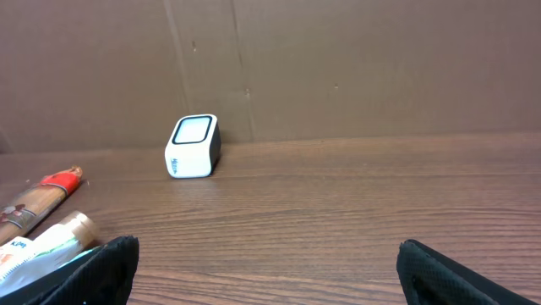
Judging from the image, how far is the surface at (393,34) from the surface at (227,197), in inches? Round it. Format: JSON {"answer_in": 17}
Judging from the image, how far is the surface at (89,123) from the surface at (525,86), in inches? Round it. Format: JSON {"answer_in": 39}
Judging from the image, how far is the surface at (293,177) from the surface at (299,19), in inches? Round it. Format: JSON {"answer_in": 12}
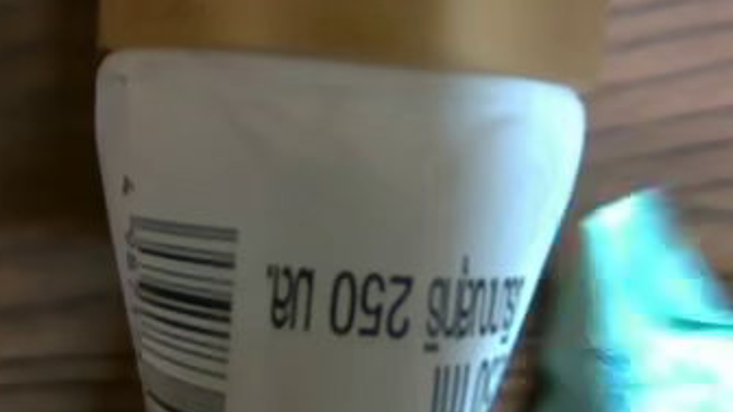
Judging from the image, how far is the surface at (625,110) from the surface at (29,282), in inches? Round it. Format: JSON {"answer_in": 4}
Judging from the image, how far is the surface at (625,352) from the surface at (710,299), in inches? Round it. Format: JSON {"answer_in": 1}
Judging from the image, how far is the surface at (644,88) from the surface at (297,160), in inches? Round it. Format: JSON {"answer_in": 4}
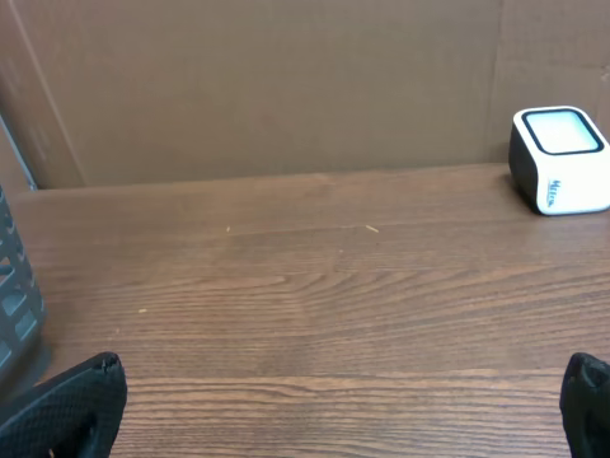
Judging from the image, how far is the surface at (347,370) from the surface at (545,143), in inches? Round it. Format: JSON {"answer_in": 13}
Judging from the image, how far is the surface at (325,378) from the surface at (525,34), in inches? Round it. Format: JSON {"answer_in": 19}
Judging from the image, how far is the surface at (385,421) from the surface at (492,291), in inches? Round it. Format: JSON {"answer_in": 6}
